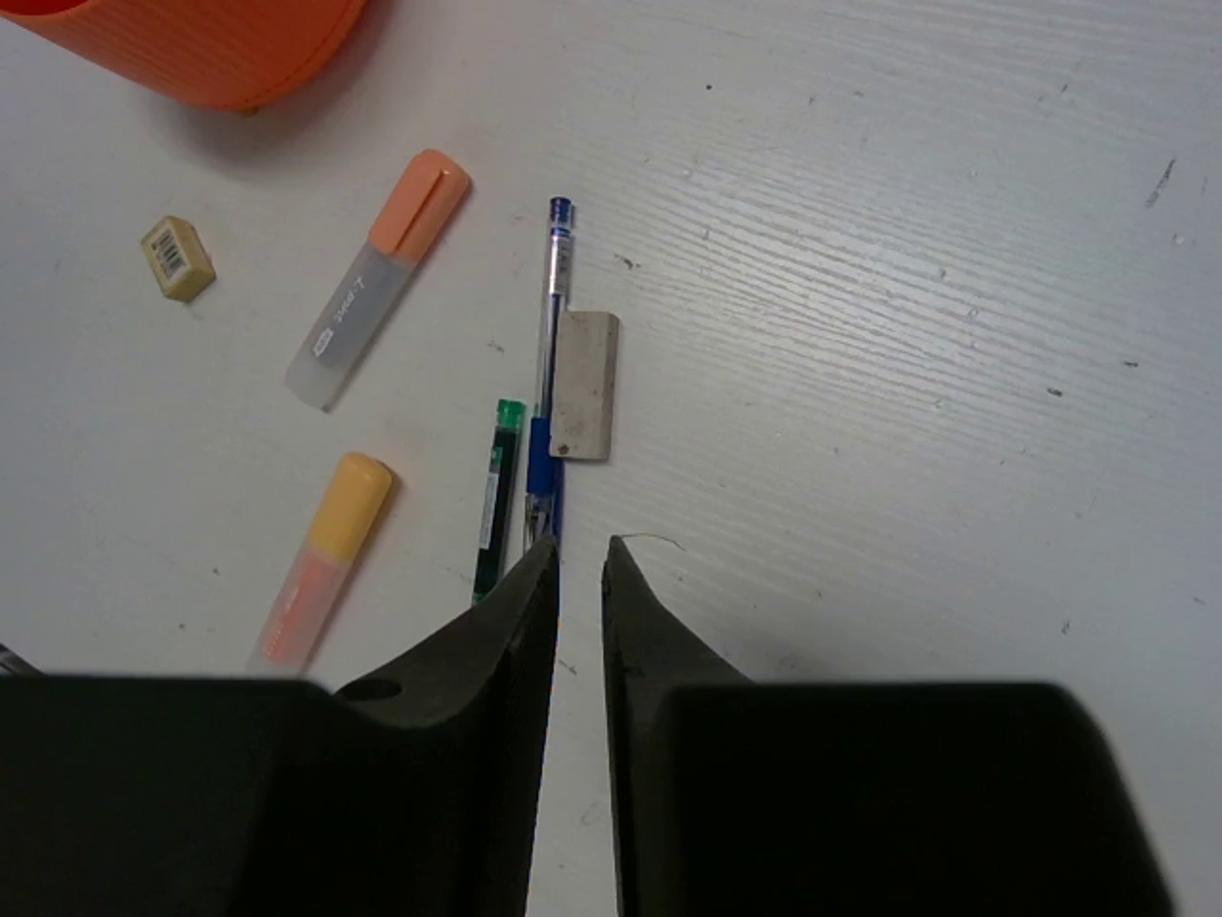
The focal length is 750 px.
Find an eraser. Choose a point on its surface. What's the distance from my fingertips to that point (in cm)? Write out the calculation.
Where the fingertips would meet: pixel (579, 553), depth ≈ 14.9 cm
Eraser: pixel (180, 262), depth ≈ 34.1 cm
Ahead = object depth - fingertip depth = 34.1 - 14.9 = 19.2 cm
Right of the fingertips ≈ -19.2 cm
Down from the fingertips ≈ -11.2 cm
Distance = √(ahead² + right² + down²) = √(19.2² + (-19.2)² + (-11.2)²) = 29.4 cm
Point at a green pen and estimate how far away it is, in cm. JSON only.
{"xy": [499, 491], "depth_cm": 29.3}
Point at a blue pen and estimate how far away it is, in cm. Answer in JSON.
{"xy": [545, 478], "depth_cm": 28.6}
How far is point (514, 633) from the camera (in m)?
0.096
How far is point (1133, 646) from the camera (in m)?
0.227
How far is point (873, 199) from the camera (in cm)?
25.2
